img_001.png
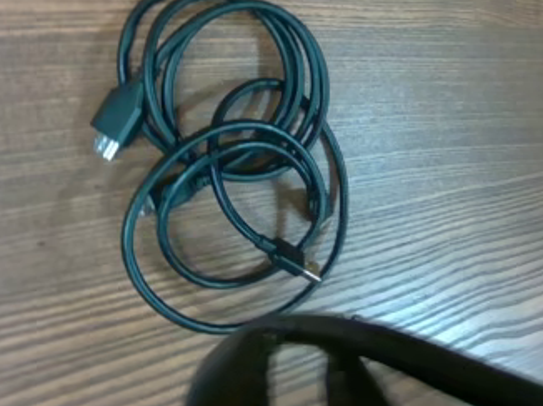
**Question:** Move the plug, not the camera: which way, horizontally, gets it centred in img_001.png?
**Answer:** right

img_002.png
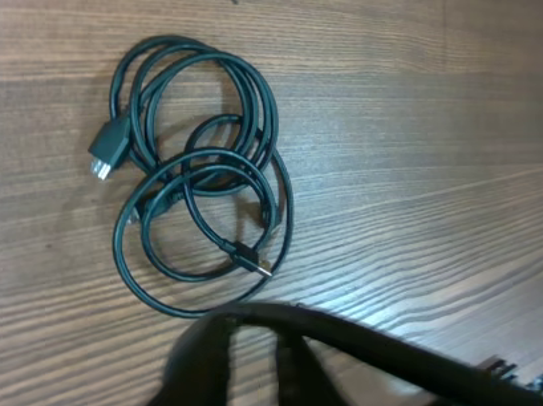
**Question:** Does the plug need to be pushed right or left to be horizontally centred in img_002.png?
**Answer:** right

